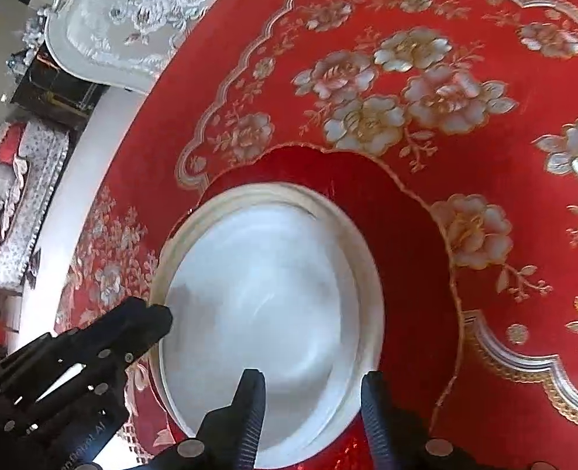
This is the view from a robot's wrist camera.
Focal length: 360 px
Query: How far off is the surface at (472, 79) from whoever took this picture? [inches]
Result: 8.1 inches
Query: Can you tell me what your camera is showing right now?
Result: My black gripper is over a white bowl-like dish sitting on a red scalloped piece, on a red cloth with a gold and silver floral pattern.
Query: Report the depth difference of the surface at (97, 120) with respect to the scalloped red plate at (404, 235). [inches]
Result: 97.9 inches
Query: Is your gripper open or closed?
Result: It is open.
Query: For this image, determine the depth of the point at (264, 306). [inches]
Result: 7.6 inches
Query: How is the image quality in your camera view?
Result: The picture is somewhat soft and grainy, but the main objects are easy to make out.
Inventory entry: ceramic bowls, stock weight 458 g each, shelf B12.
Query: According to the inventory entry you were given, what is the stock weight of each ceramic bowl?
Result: The entry lists a stock weight of 458 g each.
